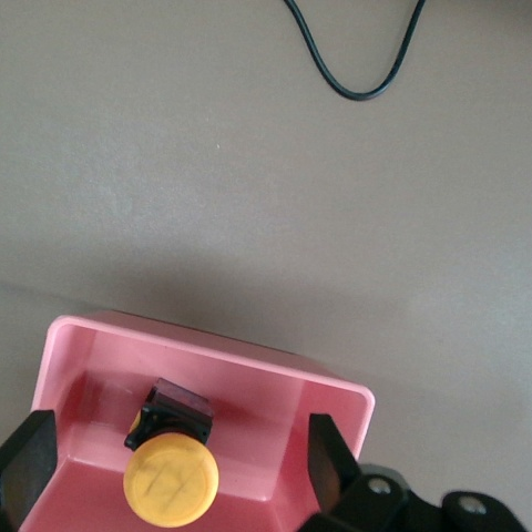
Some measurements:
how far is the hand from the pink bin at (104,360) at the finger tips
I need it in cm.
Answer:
9.9 cm
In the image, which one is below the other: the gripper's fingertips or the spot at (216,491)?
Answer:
the spot at (216,491)
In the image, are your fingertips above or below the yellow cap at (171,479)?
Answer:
above
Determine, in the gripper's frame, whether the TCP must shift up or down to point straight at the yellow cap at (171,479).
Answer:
down
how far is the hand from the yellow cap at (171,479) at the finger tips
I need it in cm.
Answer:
2.8 cm
